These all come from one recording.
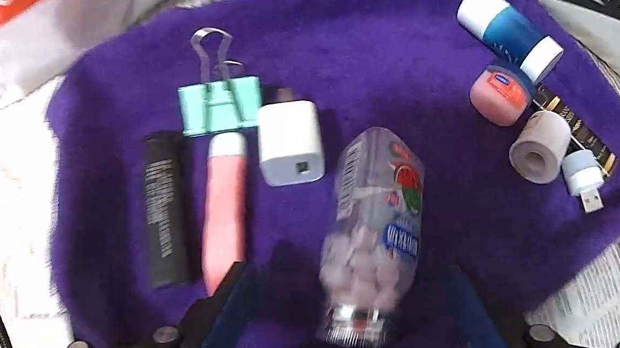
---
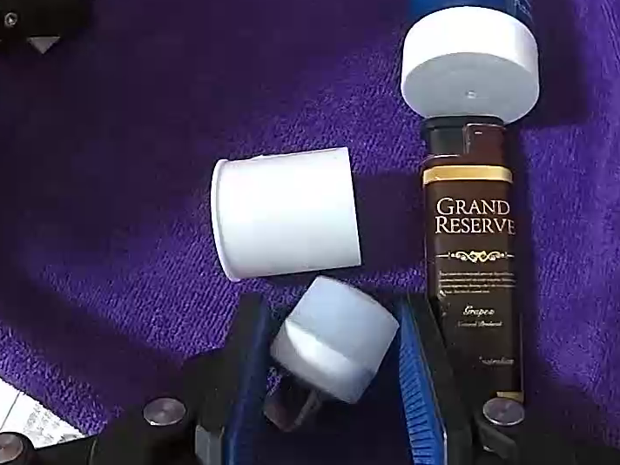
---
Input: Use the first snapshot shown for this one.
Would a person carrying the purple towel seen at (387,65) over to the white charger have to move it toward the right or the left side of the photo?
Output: left
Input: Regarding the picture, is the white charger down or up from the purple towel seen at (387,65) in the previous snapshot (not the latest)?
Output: down
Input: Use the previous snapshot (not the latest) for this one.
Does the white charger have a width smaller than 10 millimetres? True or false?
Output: false
